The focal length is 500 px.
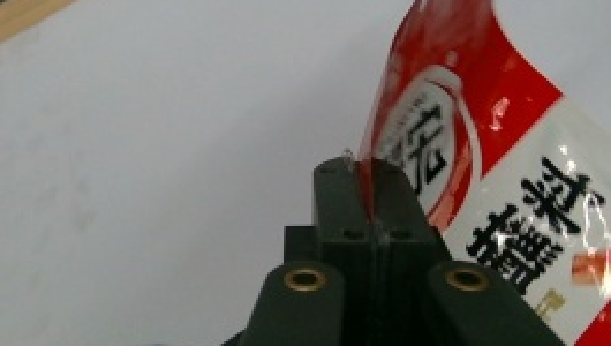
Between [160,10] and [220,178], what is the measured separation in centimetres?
15.6

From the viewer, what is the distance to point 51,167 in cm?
28.0

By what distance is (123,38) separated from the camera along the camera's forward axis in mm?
335

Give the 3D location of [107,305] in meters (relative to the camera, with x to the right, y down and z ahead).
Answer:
(-0.091, 0.061, 0.228)

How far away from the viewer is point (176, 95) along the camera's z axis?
0.979 ft

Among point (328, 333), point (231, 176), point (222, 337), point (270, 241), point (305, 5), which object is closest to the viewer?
point (328, 333)

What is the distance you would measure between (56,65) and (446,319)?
332 millimetres

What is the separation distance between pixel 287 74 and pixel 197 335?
15.5 cm

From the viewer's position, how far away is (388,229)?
8.7 cm

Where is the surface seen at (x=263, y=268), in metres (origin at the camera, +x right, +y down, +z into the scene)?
(-0.019, 0.043, 0.228)

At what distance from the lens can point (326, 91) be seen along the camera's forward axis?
28.4 centimetres

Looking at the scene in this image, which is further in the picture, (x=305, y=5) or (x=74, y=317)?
(x=305, y=5)

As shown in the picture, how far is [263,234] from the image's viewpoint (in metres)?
0.238

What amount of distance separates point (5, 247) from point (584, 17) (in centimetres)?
34.2

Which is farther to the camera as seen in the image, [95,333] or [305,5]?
[305,5]

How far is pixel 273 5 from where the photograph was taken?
33.3 cm

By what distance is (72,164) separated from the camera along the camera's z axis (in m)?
0.278

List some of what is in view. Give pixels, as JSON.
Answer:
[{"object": "bag", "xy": [529, 181]}]
